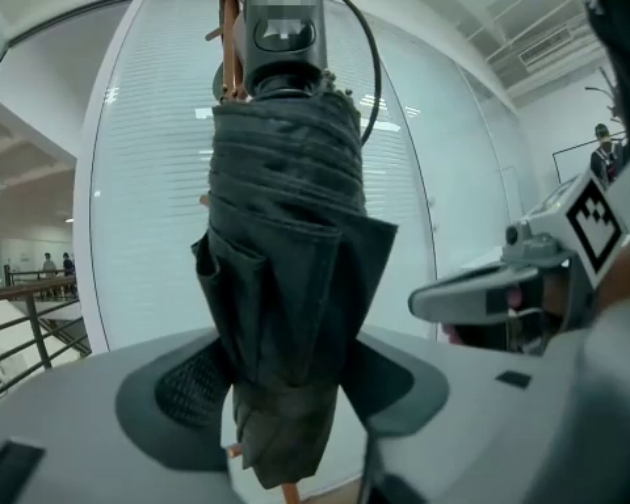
As the crow flies, the spot at 395,351 to the folded dark umbrella near 286,272 is 0.058 m.
A string stretched from the spot at 179,201 to the spot at 407,196 would measure 0.711 m.
Looking through the camera, the folded dark umbrella near 286,272 is about 0.064 m away.
The estimated distance from the spot at 97,193 to the spot at 159,100 is 0.308 m.
For the spot at 407,196 versus the spot at 97,193, the deeper object is the spot at 407,196.
Between the spot at 395,351 and the spot at 200,169, the one that lies farther from the camera is the spot at 200,169.
Checking the spot at 159,100 against the spot at 436,138, the one with less depth is the spot at 159,100.
